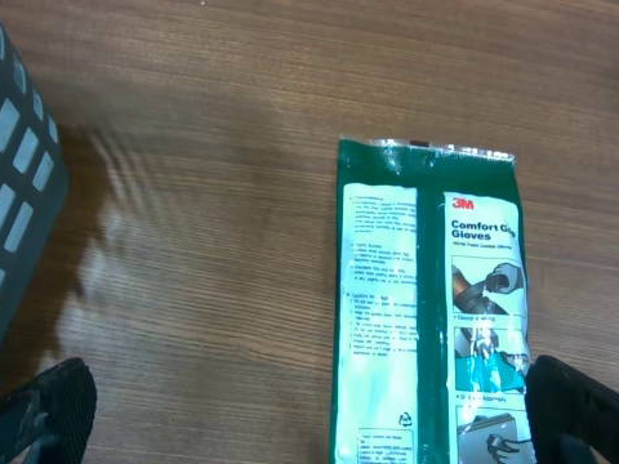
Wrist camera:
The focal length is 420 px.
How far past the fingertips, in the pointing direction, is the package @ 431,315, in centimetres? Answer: 14.6 centimetres along the approach axis.
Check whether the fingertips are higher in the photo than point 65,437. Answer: Yes.
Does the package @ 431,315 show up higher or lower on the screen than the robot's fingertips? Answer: In the image, the package @ 431,315 appears higher than the robot's fingertips.
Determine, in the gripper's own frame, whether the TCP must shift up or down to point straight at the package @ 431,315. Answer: Go down.
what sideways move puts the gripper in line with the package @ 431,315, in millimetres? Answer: 75 millimetres right.
